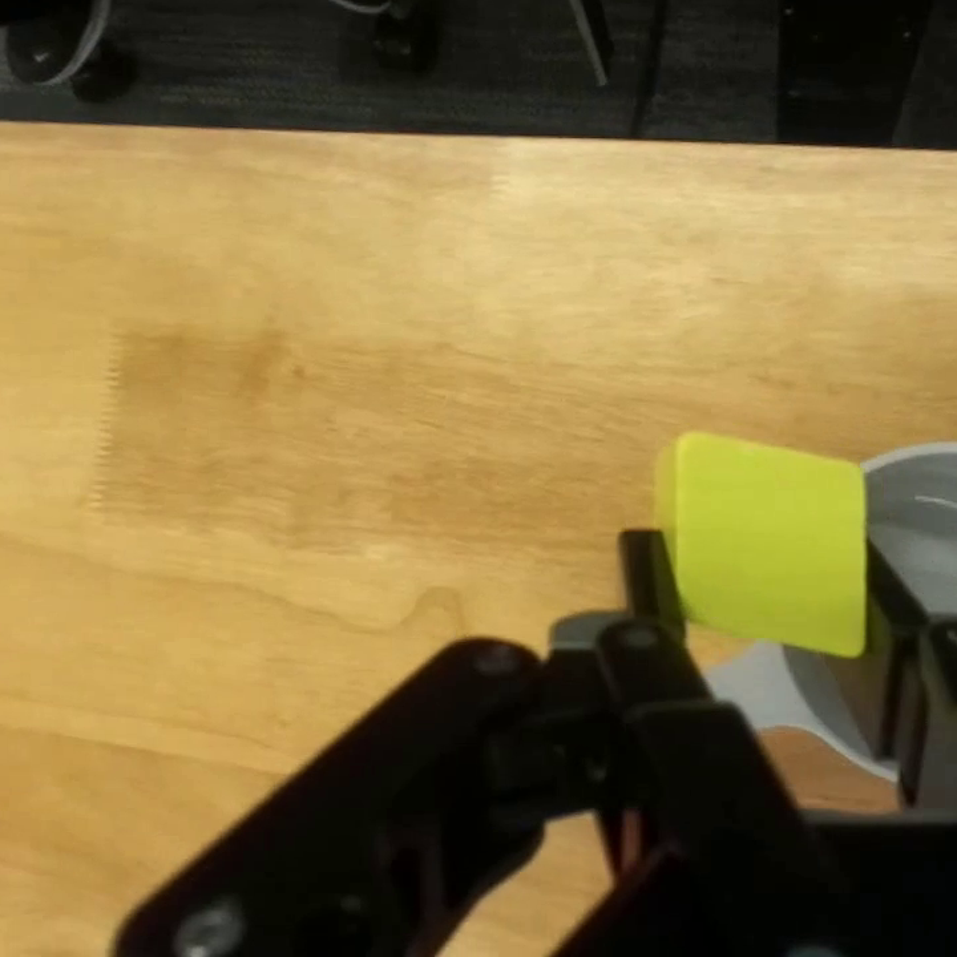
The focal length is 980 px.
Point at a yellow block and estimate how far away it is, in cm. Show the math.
Location: (759, 503)
Opposite edges: (745, 636), (780, 448)
Size in the image = √((780 - 745)² + (636 - 448)²) = 191 px
Physical size ≈ 3.3 cm
Distance = focal length × physical size / size in the image = 980 × 3.3 / 191 = 16.9 cm
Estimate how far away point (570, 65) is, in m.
1.108
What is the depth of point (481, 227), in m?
0.328
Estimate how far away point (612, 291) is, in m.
0.318
